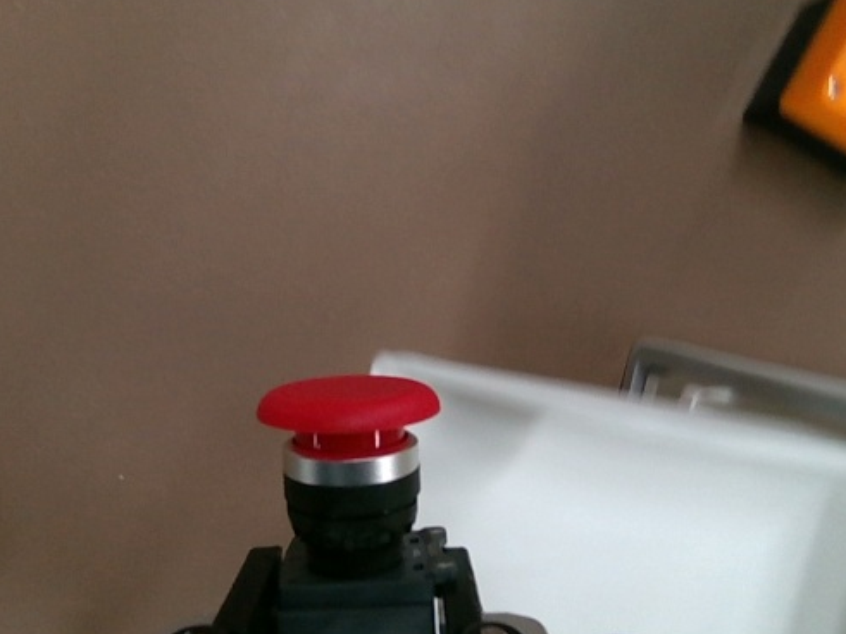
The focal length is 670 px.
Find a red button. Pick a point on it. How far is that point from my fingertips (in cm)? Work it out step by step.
Where the fingertips would meet: at (358, 581), depth ≈ 16.4 cm
Red button: at (348, 405), depth ≈ 13.8 cm
Forward = object depth - fingertip depth = 13.8 - 16.4 = -2.6 cm
Right of the fingertips ≈ 0.0 cm
Down from the fingertips ≈ -4.6 cm
Straight-line distance = √(forward² + right² + down²) = √((-2.6)² + 0.0² + (-4.6)²) = 5.3 cm
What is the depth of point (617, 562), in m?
0.268
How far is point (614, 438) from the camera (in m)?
0.252
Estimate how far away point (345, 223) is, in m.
0.362
